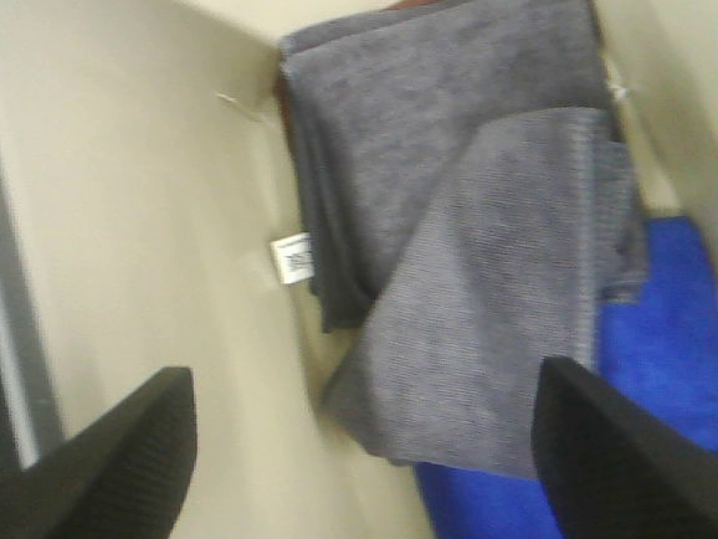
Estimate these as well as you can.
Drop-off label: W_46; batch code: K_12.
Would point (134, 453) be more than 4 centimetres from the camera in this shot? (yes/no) Yes
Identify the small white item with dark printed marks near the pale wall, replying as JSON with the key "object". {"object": "tag"}
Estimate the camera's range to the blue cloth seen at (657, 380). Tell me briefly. 31.0 centimetres from the camera.
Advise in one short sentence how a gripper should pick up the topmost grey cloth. Pinch a raised fold or loose edge gently and lift it straight up so nothing beneath comes with it.
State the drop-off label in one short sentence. The drop-off label is W_46.
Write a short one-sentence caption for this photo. Folded fabrics lie inside a pale container, seen from a gripper's camera.
